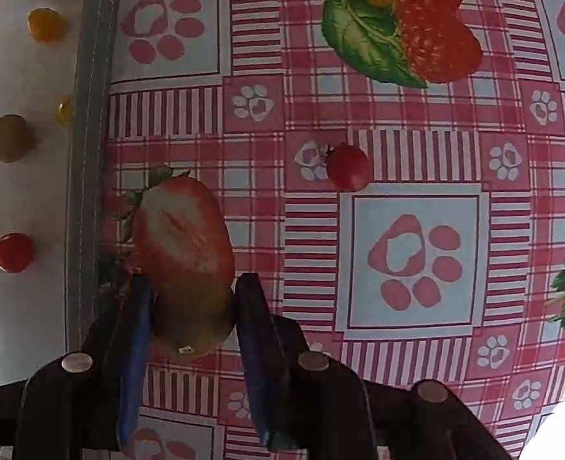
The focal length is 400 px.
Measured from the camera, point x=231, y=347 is 193 millimeters away.
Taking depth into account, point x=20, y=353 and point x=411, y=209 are 234 millimeters apart.
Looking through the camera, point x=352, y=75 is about 181 millimeters away.
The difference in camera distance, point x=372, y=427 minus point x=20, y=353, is -136 millimeters.
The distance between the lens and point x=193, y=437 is 197 millimeters.
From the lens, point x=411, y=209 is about 183 millimeters away.
